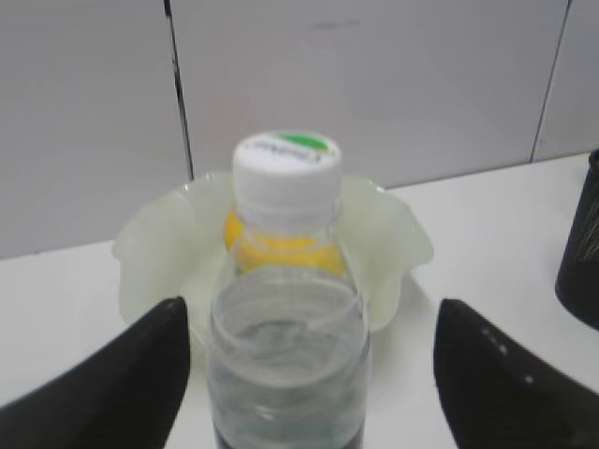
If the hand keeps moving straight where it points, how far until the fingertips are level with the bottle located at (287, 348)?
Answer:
0.016 m
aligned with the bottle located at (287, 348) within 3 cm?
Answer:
yes
